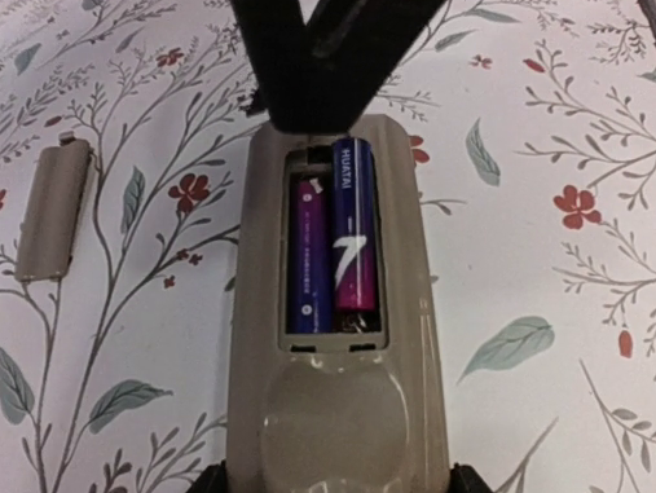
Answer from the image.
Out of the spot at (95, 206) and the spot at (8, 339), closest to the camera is the spot at (8, 339).
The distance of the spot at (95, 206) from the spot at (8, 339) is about 5.6 centimetres.
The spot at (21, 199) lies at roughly 15.0 centimetres from the camera.
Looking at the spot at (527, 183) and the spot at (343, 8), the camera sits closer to the spot at (343, 8).
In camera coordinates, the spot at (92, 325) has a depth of 12.0 centimetres.
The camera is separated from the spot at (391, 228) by 10.7 centimetres.
